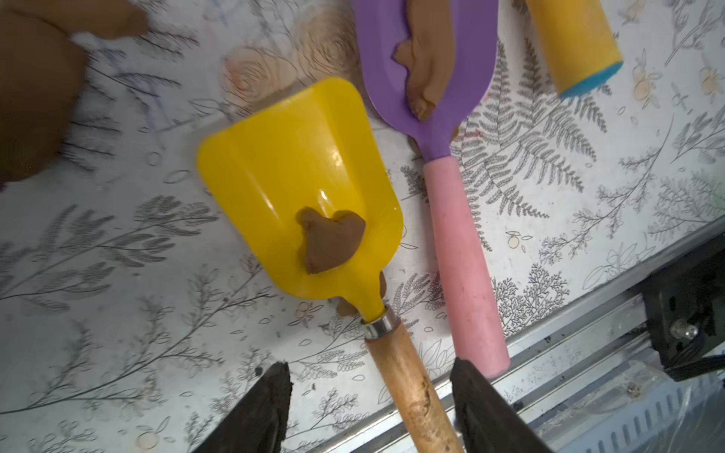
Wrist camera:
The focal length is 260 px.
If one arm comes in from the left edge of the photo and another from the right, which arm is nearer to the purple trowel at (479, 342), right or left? Right.
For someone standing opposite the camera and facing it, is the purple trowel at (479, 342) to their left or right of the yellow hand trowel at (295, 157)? Left.
